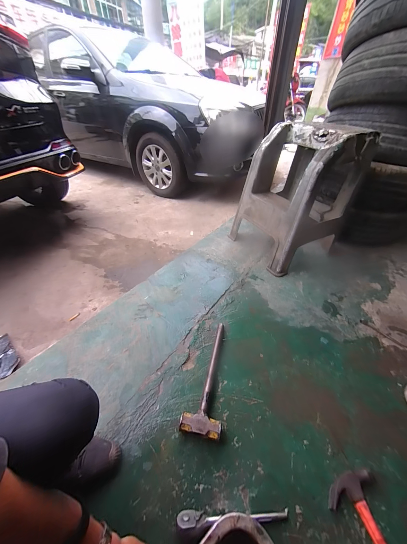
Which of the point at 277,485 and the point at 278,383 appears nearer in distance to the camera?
the point at 277,485

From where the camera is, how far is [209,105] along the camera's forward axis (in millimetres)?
1467

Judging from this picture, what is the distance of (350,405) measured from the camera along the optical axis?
23.88 inches

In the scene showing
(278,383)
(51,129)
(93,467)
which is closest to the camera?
(93,467)

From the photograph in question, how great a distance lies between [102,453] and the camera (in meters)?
0.499

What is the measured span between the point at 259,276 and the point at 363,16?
1.263m

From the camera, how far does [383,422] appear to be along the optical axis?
0.572 m

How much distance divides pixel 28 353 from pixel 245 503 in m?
0.918

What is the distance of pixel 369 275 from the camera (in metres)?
1.002

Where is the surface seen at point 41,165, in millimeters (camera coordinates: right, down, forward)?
(-950, -624, 1157)

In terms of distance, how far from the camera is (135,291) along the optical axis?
3.035ft

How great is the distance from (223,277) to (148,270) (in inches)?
18.37

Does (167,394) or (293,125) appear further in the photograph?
(293,125)

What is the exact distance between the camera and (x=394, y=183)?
985mm

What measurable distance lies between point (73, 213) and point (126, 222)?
56.6 centimetres

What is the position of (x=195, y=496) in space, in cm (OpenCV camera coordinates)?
(-1.9, 53.4, 47.1)

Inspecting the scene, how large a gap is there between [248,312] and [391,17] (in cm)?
135.4

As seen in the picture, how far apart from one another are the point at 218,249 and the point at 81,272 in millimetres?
827

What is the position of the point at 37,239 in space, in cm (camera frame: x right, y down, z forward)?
(-122.4, -24.2, 145.9)

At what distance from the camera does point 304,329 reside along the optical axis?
79.2 cm

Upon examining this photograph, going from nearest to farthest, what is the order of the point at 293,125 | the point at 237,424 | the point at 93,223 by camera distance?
the point at 237,424
the point at 293,125
the point at 93,223

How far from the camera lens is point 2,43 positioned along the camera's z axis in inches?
36.95

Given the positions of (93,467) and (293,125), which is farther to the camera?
(293,125)
